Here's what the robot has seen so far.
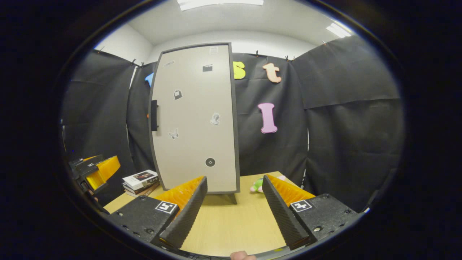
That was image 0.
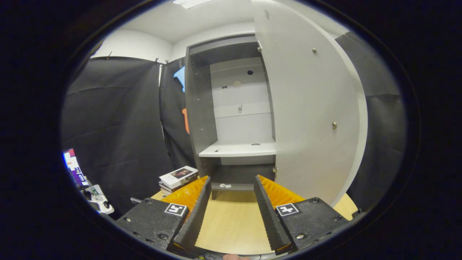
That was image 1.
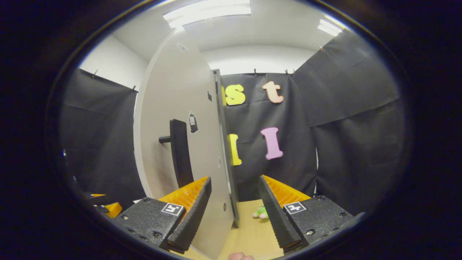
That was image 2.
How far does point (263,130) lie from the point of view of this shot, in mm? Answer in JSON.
{"result_mm": 1044}
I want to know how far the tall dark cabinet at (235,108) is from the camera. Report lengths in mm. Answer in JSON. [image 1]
{"result_mm": 715}
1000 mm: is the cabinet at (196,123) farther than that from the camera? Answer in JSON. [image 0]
{"result": false}
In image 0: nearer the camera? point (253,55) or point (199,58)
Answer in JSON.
{"result": "point (199,58)"}
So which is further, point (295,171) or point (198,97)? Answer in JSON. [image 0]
{"result": "point (295,171)"}
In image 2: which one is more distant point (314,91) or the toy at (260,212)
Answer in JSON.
{"result": "point (314,91)"}
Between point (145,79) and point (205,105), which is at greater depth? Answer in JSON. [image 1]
{"result": "point (145,79)"}
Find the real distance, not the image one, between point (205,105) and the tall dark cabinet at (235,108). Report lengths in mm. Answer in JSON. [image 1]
{"result_mm": 187}
